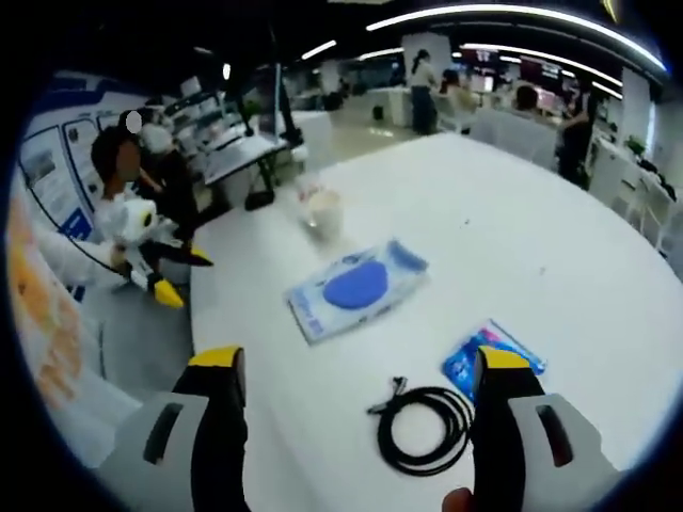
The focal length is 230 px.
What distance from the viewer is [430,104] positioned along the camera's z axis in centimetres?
279.6

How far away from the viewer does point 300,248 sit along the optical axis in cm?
46.0

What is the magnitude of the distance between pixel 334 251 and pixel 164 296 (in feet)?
1.030

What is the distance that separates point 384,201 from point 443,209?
14.5 centimetres

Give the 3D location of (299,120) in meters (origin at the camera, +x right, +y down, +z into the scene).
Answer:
(-0.503, -1.185, 1.781)

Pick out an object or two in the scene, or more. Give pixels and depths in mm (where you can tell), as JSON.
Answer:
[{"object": "blue wipes pack", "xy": [358, 286], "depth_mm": 355}, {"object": "coiled black cable", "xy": [424, 426]}]

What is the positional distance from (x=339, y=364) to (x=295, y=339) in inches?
3.12

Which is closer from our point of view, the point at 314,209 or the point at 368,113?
the point at 314,209

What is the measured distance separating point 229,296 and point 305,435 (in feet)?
0.962

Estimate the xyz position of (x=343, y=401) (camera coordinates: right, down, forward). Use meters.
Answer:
(-0.014, 0.191, 0.236)

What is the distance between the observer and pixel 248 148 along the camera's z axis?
0.654 meters

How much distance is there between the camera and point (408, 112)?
349.4cm

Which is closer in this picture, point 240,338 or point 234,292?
point 240,338

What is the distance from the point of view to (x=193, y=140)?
3.260m

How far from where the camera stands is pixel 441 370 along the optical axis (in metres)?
0.246

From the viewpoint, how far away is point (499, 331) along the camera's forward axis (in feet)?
0.869

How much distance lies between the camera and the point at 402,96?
3.336 m

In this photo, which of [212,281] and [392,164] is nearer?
[212,281]
